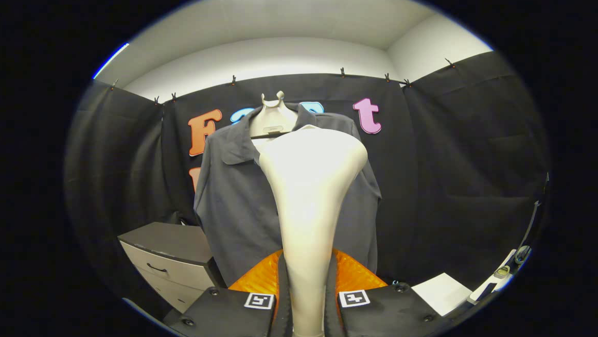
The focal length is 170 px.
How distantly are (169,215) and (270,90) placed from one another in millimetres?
1321

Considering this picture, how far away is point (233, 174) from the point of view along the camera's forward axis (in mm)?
359

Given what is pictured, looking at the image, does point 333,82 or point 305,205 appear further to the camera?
point 333,82

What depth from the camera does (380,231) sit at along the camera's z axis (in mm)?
955

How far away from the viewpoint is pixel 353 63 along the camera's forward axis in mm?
1153

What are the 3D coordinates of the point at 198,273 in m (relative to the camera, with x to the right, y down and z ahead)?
(-0.292, 0.333, 0.302)

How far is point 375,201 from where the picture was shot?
13.16 inches

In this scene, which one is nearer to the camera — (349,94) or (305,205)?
(305,205)

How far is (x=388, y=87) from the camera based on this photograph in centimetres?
96.9

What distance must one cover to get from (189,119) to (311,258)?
4.332 ft

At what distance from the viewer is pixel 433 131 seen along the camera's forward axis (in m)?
0.806

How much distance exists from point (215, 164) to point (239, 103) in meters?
0.841

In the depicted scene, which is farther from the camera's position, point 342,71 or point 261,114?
point 342,71

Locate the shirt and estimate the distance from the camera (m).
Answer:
(235, 215), 0.344 m

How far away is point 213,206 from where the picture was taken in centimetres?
34.6

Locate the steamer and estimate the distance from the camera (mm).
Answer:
(310,204), 110 mm

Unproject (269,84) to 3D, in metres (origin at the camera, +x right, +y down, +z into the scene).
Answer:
(-0.208, -0.665, 0.997)

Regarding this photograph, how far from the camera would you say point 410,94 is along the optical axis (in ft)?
3.085

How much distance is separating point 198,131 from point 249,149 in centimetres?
92.2
